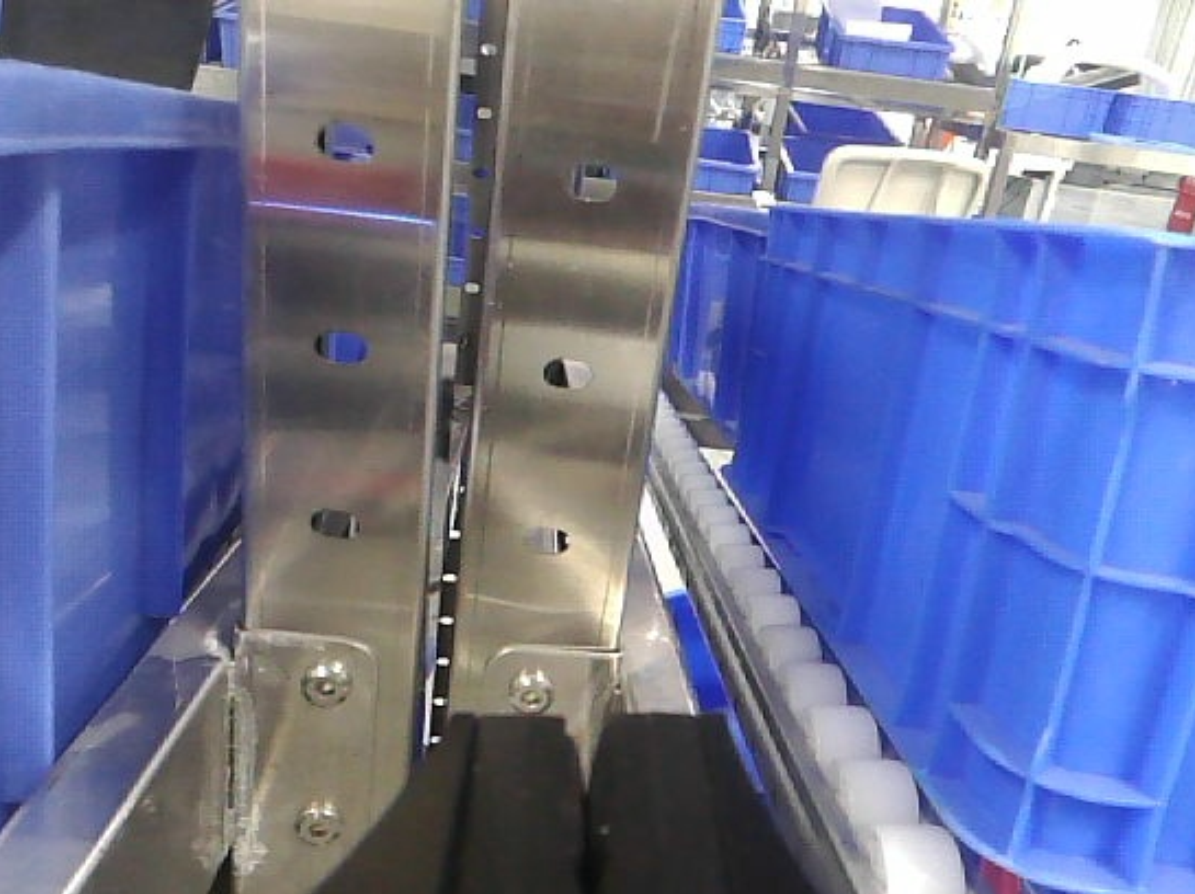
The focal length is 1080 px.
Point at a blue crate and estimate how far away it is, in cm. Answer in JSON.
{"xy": [1031, 505], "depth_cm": 28.3}
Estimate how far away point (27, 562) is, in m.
0.230
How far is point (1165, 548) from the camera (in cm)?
25.4
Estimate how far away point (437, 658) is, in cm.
31.3
